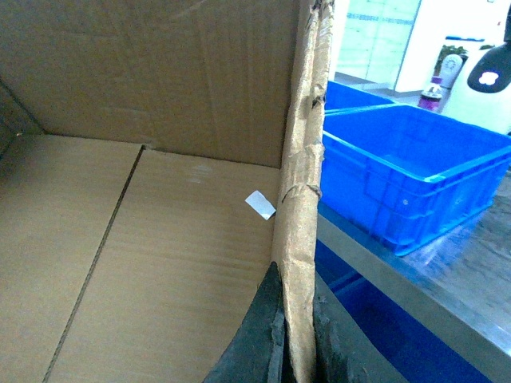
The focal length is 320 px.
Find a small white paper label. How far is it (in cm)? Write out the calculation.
Pixel: (256, 199)
Edge pixels: (250, 194), (272, 216)
Apparent span = sqrt((272 - 250)^2 + (216 - 194)^2) = 31 px
Actual span: about 3.1 cm
Depth = focal length * actual span / apparent span = 320 * 3.1 / 31 = 32.0 cm
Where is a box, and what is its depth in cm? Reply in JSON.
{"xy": [172, 109], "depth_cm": 28.5}
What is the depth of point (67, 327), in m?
0.24
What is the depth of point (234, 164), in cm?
33.4
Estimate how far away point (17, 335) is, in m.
0.24
